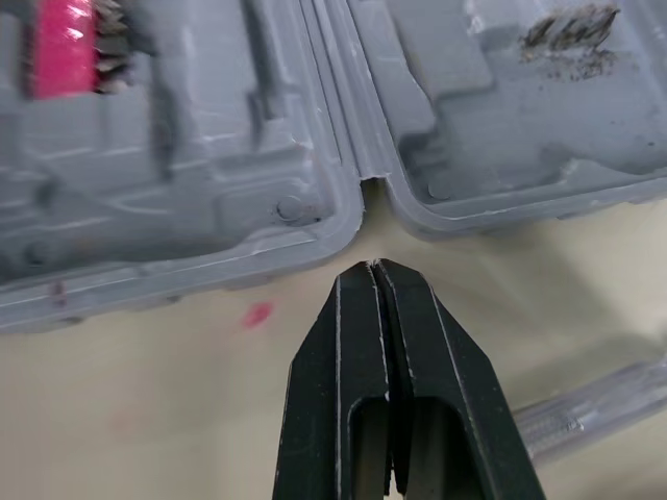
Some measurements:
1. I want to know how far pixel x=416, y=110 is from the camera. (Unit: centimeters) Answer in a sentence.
Measured from the camera, pixel x=416, y=110 is 12 cm away.
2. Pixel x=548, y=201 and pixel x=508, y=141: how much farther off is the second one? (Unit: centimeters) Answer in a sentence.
Pixel x=508, y=141 is farther from the camera than pixel x=548, y=201 by 2 cm.
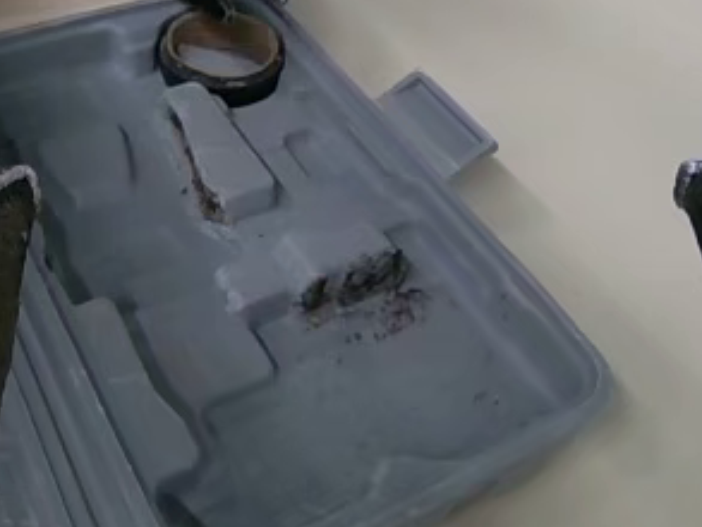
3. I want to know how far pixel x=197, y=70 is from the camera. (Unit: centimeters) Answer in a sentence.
Measured from the camera, pixel x=197, y=70 is 29 cm away.
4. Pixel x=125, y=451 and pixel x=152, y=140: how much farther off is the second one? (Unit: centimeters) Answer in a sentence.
Pixel x=152, y=140 is farther from the camera than pixel x=125, y=451 by 8 cm.
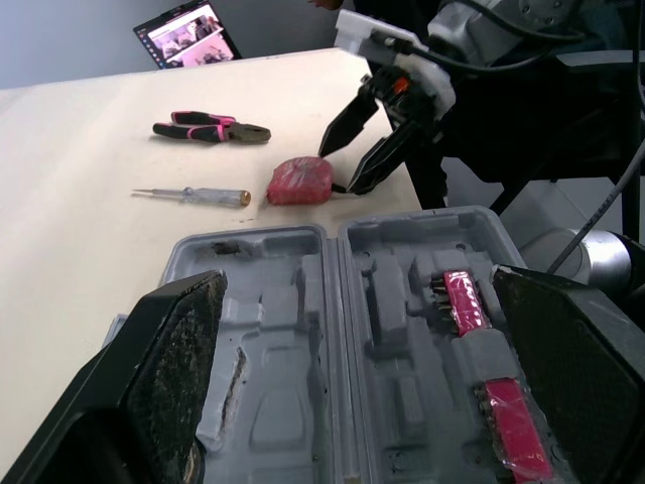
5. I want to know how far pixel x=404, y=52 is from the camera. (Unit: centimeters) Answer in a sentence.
Measured from the camera, pixel x=404, y=52 is 28 cm away.
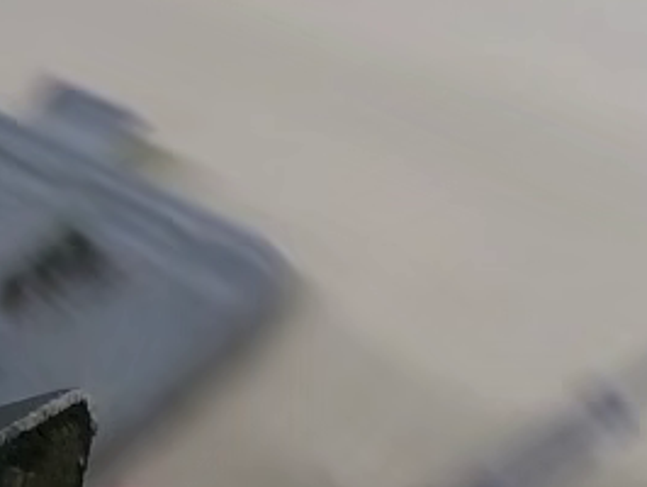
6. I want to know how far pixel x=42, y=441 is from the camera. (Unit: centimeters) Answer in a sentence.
Measured from the camera, pixel x=42, y=441 is 9 cm away.
